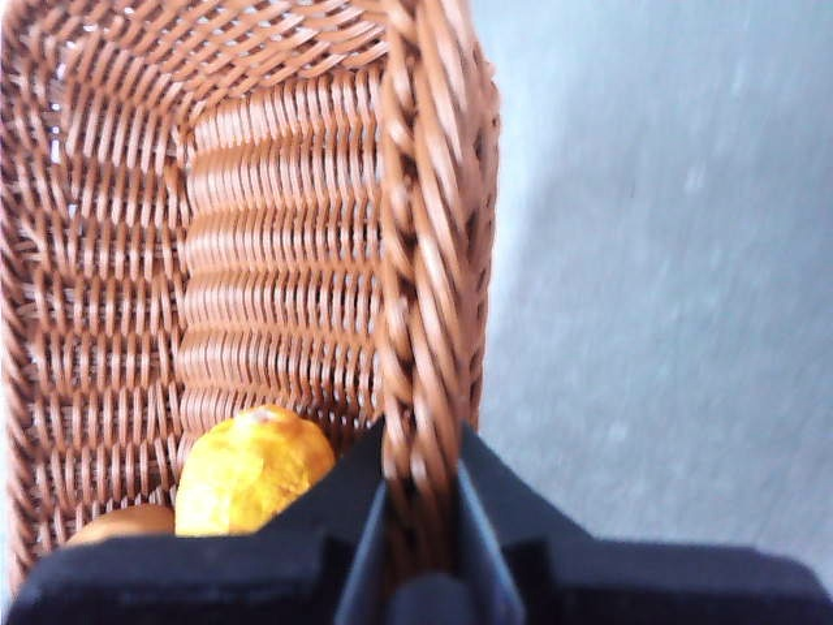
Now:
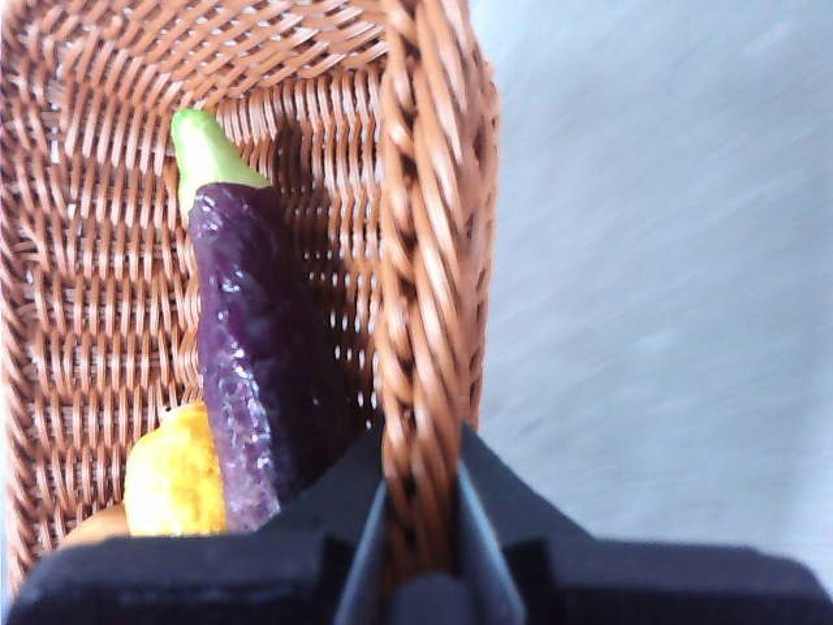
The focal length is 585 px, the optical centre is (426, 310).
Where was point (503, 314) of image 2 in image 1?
[492, 406]
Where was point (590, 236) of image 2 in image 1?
[566, 338]
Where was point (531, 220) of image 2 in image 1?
[517, 324]
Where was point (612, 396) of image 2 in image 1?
[586, 481]
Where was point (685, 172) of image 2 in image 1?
[644, 286]
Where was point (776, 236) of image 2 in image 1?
[722, 342]
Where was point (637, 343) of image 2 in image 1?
[607, 433]
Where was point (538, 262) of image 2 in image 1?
[522, 360]
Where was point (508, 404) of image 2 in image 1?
hidden
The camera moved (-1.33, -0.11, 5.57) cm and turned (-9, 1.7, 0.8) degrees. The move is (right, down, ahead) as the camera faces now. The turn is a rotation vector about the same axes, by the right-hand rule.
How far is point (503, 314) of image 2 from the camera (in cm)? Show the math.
Match in image 1: (492, 406)
Lens distortion: small
Corrected for the turn = (492, 406) rotated by (9, -1.7, -0.8) degrees = (474, 312)
Parallax in x = 474 − 503 = -29 px
Pixels from centre = 474 − 426 = 48 px
Depth = (focal length × move right − pixels from centre × move ahead) ÷ parallax = (585 × (-1.33) − 48 × 5.57) ÷ (-29) = (-778.05 − 267.36) ÷ (-29) = -1045.41 ÷ (-29) = 36.0 cm
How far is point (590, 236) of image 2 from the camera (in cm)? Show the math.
Match in image 1: (566, 338)
Lens distortion: small
Corrected for the turn = (566, 338) rotated by (9, -1.7, -0.8) degrees = (548, 244)
Parallax in x = 548 − 590 = -42 px
Pixels from centre = 548 − 426 = 122 px
Depth = (focal length × move right − pixels from centre × move ahead) ÷ parallax = (585 × (-1.33) − 122 × 5.57) ÷ (-42) = (-778.05 − 679.54) ÷ (-42) = -1457.59 ÷ (-42) = 34.7 cm
